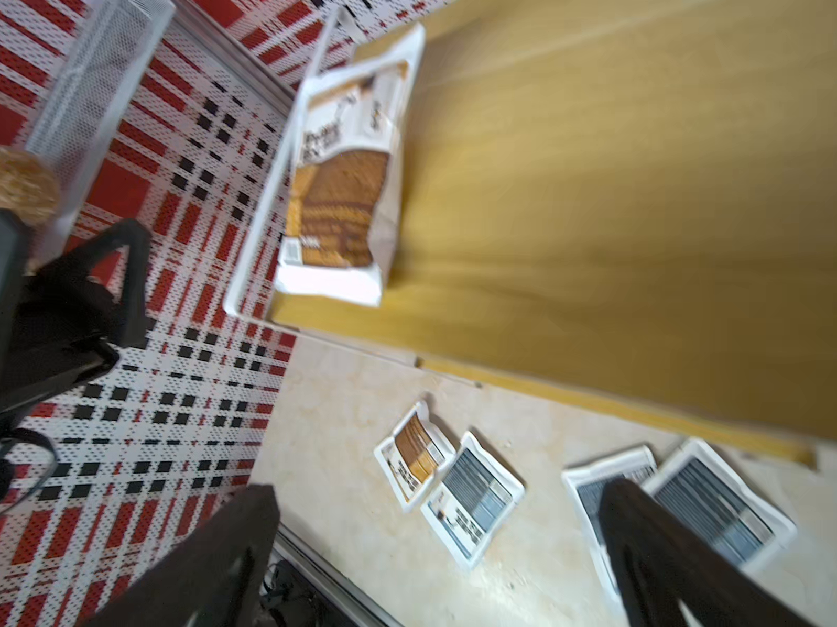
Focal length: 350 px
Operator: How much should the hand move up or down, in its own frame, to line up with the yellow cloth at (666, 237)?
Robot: up 2.2 inches
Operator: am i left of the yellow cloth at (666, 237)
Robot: yes
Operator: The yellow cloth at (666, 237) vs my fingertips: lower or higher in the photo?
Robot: higher
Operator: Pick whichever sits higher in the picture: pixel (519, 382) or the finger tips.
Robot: pixel (519, 382)
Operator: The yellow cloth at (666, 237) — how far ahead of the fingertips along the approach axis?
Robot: about 2.1 inches
